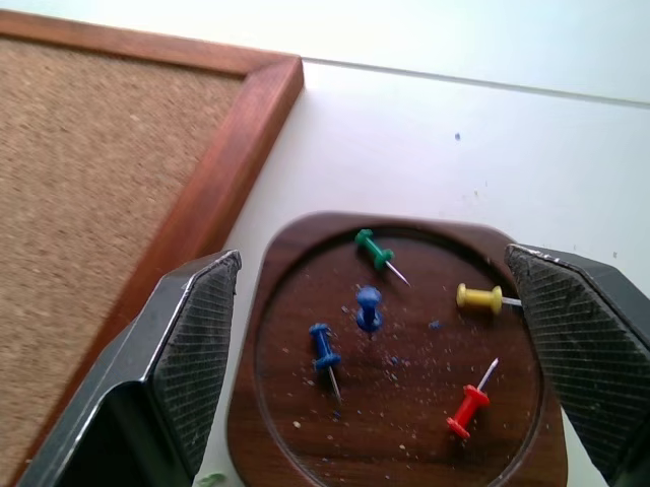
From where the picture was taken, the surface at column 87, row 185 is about 6.1 in away.
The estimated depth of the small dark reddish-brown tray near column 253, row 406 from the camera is 4.6 in.
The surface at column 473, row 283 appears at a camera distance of 5.4 in.
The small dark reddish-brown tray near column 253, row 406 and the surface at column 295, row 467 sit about 0.8 in from each other.
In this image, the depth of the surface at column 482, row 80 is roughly 7.7 in.
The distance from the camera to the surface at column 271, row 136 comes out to 6.8 in.
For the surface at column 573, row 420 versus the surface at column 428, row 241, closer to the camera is the surface at column 573, row 420.
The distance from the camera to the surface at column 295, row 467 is 4.3 in.
